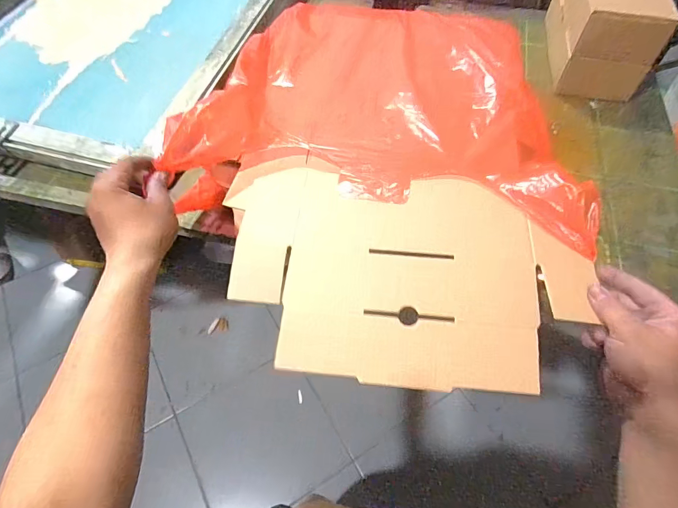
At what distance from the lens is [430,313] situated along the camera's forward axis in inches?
13.48

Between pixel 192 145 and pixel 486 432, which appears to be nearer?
pixel 192 145

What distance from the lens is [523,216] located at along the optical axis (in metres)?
0.378

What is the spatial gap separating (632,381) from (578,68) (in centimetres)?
45.2

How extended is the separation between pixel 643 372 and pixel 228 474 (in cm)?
121.8

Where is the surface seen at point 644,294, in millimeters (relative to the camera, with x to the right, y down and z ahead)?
(252, 34, 314)

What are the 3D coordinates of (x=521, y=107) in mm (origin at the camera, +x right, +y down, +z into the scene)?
(218, -174, 461)

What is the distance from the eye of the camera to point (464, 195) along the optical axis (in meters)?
0.393

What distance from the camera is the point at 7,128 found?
1.698 ft

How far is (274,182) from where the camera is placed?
416 mm

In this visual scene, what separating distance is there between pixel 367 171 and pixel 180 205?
0.225m

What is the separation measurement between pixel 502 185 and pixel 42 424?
0.422 metres

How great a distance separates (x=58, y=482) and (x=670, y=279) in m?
0.567

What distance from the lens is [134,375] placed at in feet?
0.998

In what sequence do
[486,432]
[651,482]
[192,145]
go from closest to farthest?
[651,482]
[192,145]
[486,432]

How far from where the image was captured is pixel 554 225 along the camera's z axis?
37.0 cm

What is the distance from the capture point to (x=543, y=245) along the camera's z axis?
366 millimetres

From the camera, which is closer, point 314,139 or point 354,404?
point 314,139

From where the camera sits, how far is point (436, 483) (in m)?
1.122

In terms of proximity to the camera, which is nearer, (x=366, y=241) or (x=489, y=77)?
(x=366, y=241)

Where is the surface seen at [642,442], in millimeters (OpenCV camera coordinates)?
(221, 138, 277)

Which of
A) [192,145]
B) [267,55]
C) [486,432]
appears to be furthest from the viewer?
[486,432]

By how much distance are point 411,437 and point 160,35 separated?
46.36 inches
